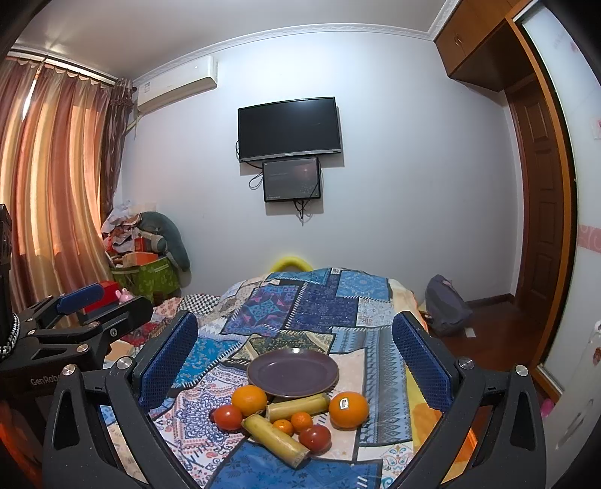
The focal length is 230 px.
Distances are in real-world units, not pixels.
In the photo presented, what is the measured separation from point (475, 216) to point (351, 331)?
1.620 m

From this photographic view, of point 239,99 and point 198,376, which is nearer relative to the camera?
point 198,376

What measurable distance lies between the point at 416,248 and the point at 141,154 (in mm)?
2535

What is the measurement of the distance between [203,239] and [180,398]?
1.586 metres

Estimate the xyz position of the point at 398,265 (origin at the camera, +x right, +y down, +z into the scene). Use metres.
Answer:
(0.781, 0.115, 1.614)

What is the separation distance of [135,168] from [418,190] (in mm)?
2486

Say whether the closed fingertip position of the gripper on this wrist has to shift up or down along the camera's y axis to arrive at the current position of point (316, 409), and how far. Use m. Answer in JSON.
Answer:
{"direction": "down", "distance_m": 0.234}

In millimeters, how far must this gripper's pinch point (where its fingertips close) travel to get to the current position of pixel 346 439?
293

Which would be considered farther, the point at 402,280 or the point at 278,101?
the point at 402,280

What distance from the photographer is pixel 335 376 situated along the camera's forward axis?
16.42 inches

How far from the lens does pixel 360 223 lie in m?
1.596

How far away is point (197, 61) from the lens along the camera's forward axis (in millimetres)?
1365

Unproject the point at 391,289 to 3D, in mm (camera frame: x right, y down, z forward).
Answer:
(365, 147, 806)

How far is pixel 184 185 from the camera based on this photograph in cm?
172.3

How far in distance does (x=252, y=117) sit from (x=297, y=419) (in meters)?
1.731

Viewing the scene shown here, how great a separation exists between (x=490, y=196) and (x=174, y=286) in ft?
9.055

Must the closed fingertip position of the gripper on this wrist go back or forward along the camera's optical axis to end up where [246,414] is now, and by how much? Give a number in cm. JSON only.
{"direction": "forward", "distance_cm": 18.3}

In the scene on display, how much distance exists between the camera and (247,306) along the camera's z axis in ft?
2.585

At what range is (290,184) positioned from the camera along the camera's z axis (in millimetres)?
1533

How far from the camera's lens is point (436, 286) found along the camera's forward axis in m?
1.494

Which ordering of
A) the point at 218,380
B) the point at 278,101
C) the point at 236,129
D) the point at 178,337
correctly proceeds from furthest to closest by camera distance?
the point at 236,129 → the point at 278,101 → the point at 218,380 → the point at 178,337

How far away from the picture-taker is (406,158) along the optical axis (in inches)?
57.22

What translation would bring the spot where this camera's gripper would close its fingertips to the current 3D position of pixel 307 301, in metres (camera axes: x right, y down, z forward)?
(0.046, 0.139, 0.645)

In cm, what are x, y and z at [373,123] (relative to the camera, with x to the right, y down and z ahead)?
(57.8, -90.9, 143.9)

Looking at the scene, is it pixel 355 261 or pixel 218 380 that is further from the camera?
pixel 355 261

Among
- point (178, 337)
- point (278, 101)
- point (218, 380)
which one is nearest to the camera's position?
point (178, 337)

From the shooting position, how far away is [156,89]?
57.52 inches
